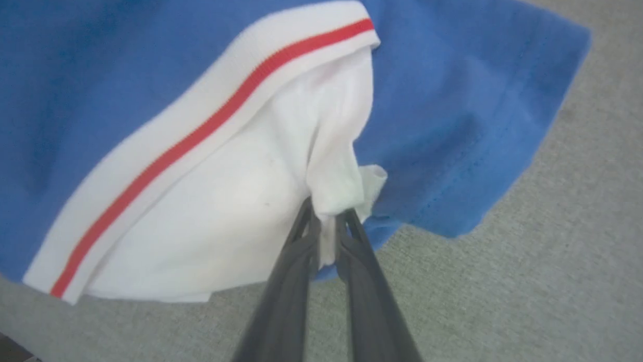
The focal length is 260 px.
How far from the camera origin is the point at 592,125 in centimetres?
11.0

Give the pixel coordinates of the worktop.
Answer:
(556, 280)

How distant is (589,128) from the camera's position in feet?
0.360

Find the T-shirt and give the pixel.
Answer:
(112, 71)

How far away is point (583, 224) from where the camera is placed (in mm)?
108

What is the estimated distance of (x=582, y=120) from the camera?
0.109 meters

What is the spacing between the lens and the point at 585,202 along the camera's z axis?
109 mm

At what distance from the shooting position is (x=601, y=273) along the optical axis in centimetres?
10.9

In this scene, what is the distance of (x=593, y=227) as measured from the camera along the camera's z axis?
0.109 m
